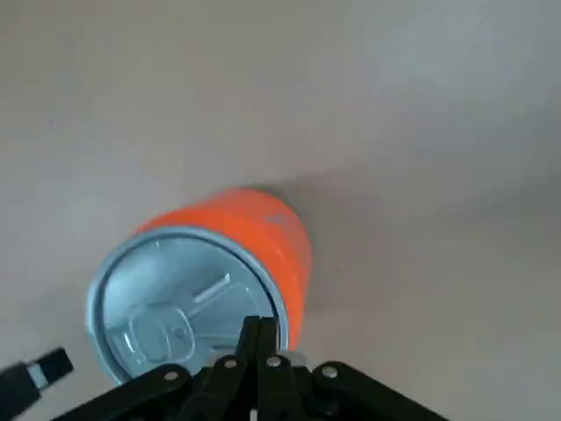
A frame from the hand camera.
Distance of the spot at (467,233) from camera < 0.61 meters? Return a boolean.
true

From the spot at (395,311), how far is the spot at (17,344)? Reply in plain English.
The spot at (395,311) and the spot at (17,344) sit about 570 millimeters from each other.

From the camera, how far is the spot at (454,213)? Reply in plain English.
In camera coordinates, the spot at (454,213) has a depth of 402 millimeters.

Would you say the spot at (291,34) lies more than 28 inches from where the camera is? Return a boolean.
false

